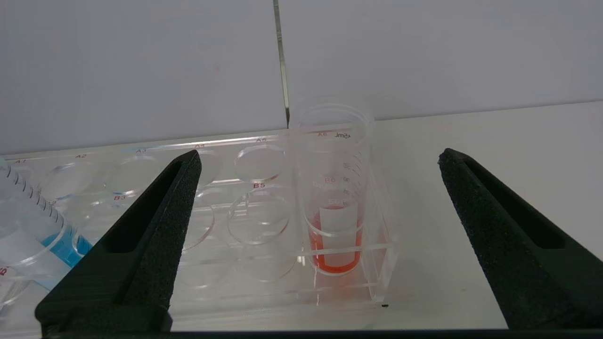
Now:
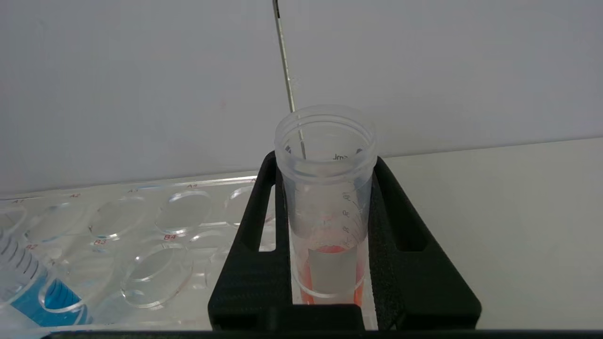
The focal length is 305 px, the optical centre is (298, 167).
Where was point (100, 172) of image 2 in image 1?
[102, 131]
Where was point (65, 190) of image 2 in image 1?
[65, 150]
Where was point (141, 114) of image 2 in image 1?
[146, 72]
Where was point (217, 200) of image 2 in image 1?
[226, 159]
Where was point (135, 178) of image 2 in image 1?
[139, 138]
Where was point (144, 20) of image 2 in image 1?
out of view
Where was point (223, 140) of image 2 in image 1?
[229, 100]
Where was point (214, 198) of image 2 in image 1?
[222, 157]
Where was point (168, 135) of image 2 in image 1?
[174, 94]
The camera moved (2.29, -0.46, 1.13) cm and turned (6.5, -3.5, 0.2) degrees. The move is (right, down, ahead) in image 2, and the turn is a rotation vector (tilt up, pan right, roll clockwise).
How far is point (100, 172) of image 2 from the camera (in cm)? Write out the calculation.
In image 1: (102, 131)
Lens distortion: small
Without the rotation = (102, 131) rotated by (-6.5, 3.5, -0.2) degrees = (128, 167)
Shift in x = 128 - 100 = 28 px
Pixels from centre = 128 - 298 = -170 px
Depth = (focal length × move right - pixels from centre × move ahead) / shift = (305 × 2.29 - (-170) × 1.13) / 28 = (698.45 - (-192.1)) / 28 = 890.55 / 28 = 31.8 cm
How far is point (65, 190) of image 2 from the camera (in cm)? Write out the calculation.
In image 1: (65, 150)
Lens distortion: small
Without the rotation = (65, 150) rotated by (-6.5, 3.5, -0.2) degrees = (93, 185)
Shift in x = 93 - 65 = 28 px
Pixels from centre = 93 - 298 = -205 px
Depth = (focal length × move right - pixels from centre × move ahead) / shift = (305 × 2.29 - (-205) × 1.13) / 28 = (698.45 - (-231.65)) / 28 = 930.1 / 28 = 33.2 cm
